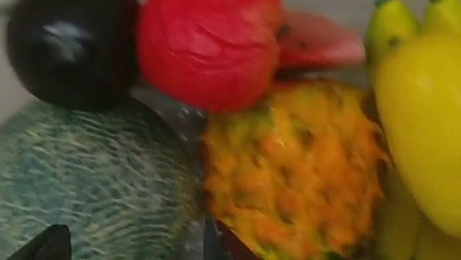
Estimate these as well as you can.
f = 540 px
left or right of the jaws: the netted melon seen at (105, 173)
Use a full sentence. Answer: Relative to my fingers, the netted melon seen at (105, 173) is on my left.
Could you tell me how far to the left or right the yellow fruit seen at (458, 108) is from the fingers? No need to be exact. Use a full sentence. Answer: The left-right offset of the yellow fruit seen at (458, 108) with respect to the end effector is 14cm to the right.
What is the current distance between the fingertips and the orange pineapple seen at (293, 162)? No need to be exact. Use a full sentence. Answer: The gap between the jaw tips and the orange pineapple seen at (293, 162) is about 13cm.
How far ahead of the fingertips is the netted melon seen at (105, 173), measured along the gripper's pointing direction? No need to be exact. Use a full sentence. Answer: The forward distance from the fingertips along the approach axis to the netted melon seen at (105, 173) is 7cm.
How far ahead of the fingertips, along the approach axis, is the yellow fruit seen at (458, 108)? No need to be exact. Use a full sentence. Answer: Along the gripper's pointing direction, the yellow fruit seen at (458, 108) lies ahead of the fingertips by 9cm.
